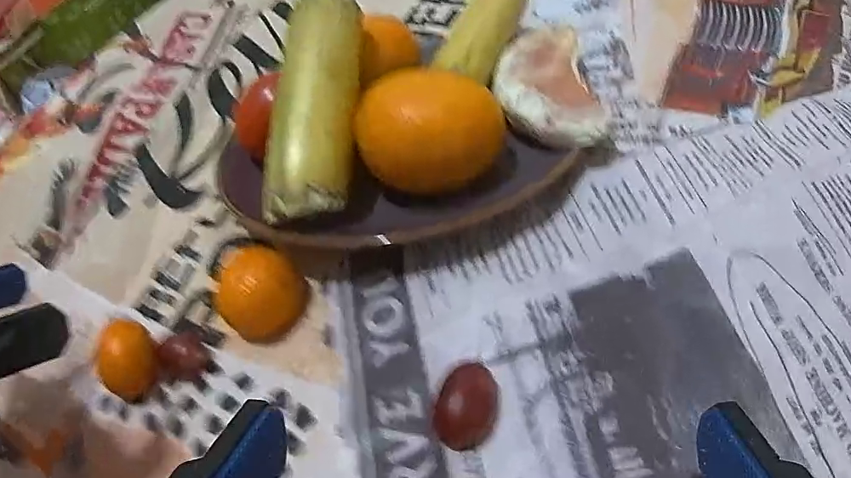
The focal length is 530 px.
narrower than 1 centimetre, the small red fruit at (465,395)?
Answer:
Nope
Work out how far the small red fruit at (465,395) is from the plate at (419,207).
Answer:
They're about 9.4 centimetres apart.
